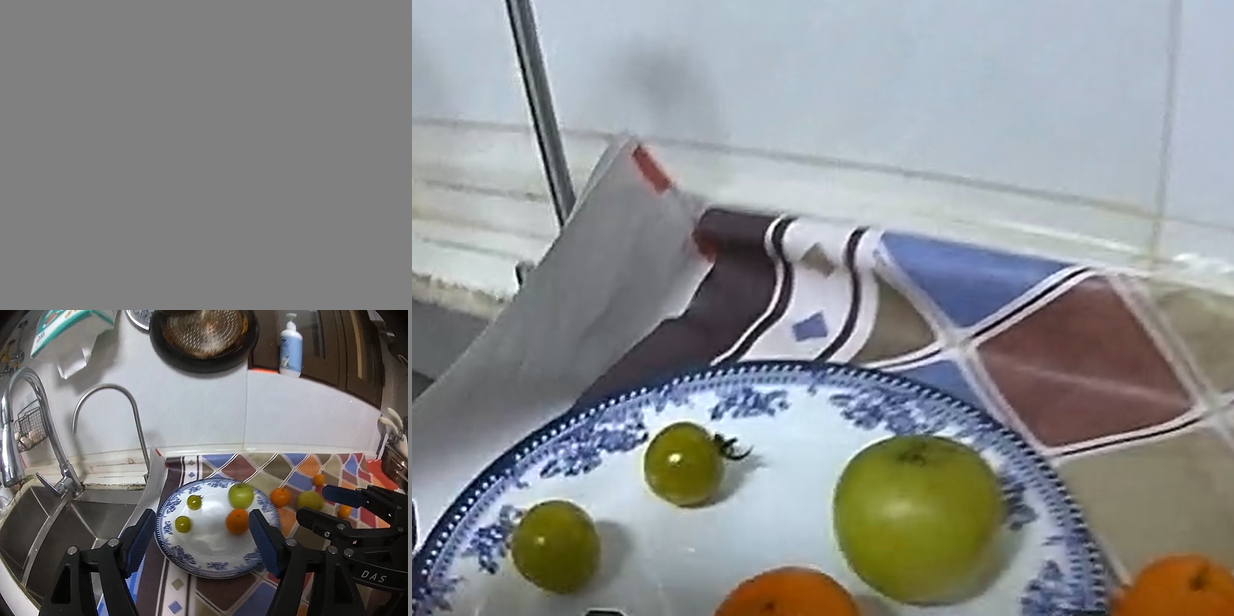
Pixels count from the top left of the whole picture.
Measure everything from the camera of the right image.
How wide is the green apple @ (919, 517) from the gripper's point of view? Reply in plain English.
Answer: From the image, the width of the green apple @ (919, 517) is estimated at 5.0 cm.
What's the camera depth reading for the green apple @ (919, 517)? Reply in plain English.
Answer: The camera's distance to the green apple @ (919, 517) comes out to 25.1 cm.
